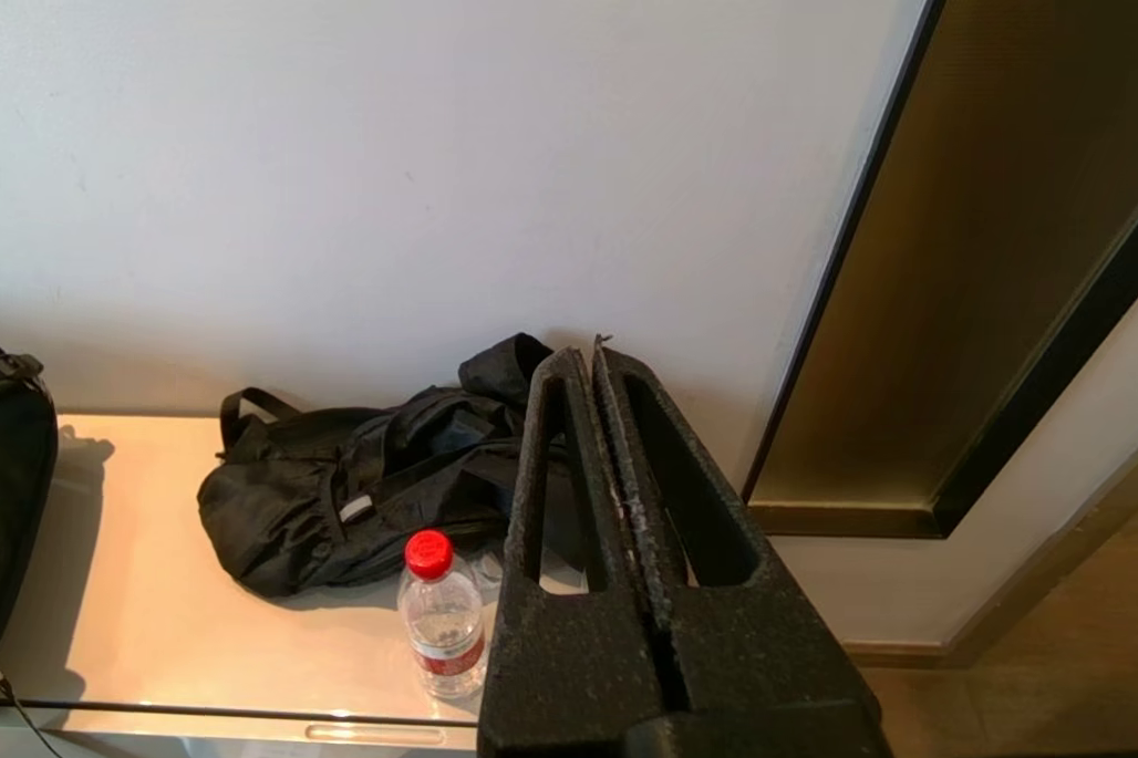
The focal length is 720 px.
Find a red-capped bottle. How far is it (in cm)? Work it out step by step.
Pixel: (441, 601)
Endpoints: (405, 626), (482, 600)
Span in pixels = sqrt((482 - 405)**2 + (626 - 600)**2) = 81 px
Actual span ~ 6.1 cm
Depth = focal length * actual span / span in pixels = 720 * 6.1 / 81 = 54.2 cm
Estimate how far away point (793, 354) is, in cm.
75.7
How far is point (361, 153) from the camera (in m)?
0.61
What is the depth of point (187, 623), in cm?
69.4
